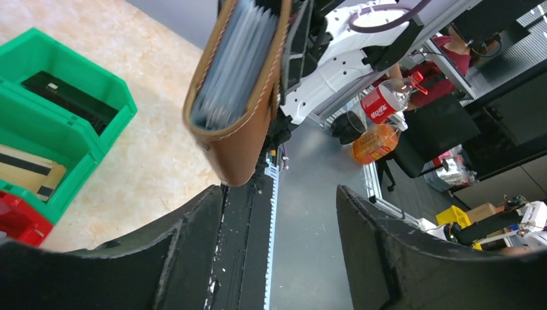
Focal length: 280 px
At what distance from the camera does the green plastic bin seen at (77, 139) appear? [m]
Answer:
0.398 m.
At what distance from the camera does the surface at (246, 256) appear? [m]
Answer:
0.543 m.
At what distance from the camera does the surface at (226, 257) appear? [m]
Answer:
0.518 m.
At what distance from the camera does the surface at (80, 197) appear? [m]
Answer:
0.418 m.
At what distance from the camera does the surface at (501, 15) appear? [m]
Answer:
0.811 m.
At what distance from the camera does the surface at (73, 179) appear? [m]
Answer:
0.385 m.
